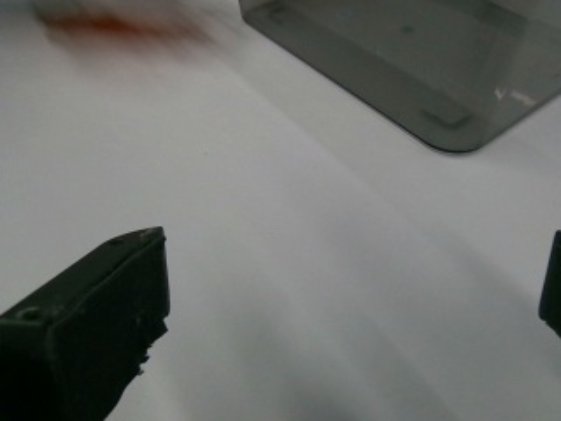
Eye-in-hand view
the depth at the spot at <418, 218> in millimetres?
169 mm.
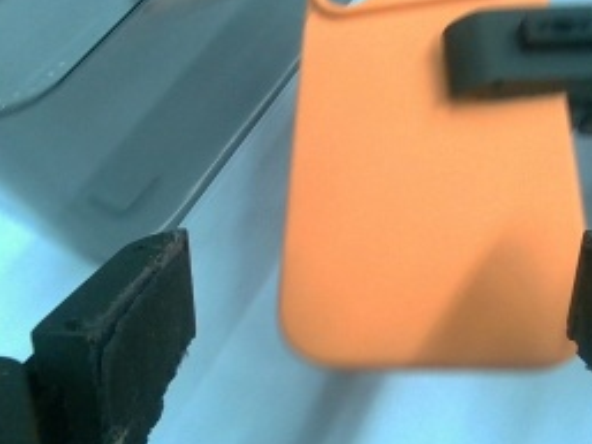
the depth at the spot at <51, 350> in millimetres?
64 mm.
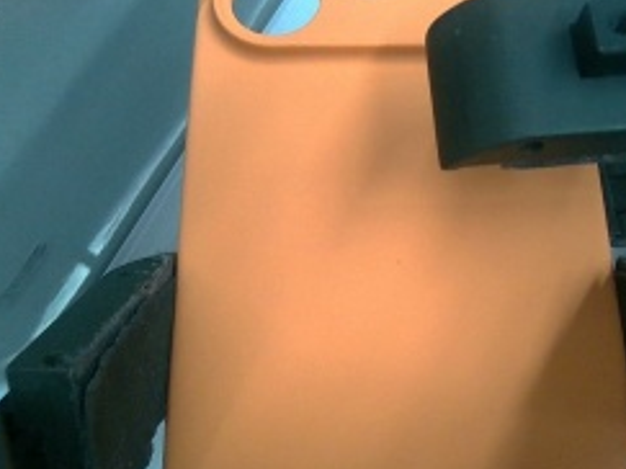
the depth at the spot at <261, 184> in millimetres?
93 mm.
